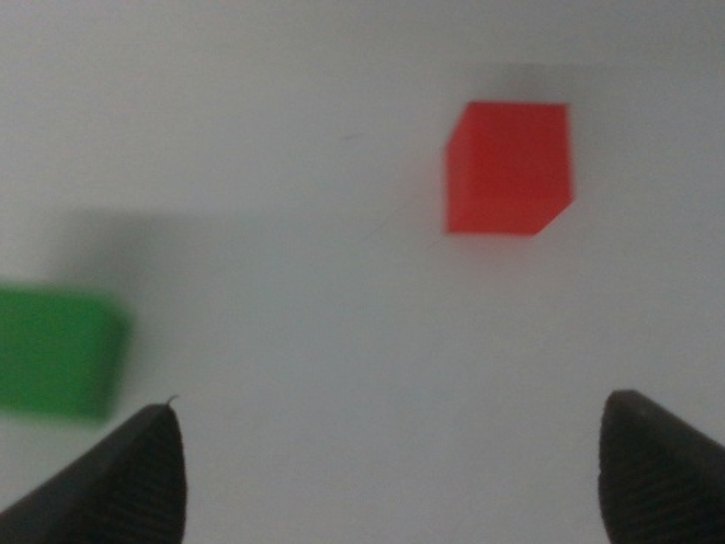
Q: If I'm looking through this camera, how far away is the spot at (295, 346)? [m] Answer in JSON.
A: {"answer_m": 0.339}
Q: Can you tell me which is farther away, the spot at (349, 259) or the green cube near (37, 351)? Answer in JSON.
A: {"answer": "spot at (349, 259)"}
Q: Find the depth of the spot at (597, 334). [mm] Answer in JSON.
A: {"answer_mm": 352}
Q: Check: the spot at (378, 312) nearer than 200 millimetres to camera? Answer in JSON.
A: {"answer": false}
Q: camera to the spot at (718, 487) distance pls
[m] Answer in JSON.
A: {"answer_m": 0.082}
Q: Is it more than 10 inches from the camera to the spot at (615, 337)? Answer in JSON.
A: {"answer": true}
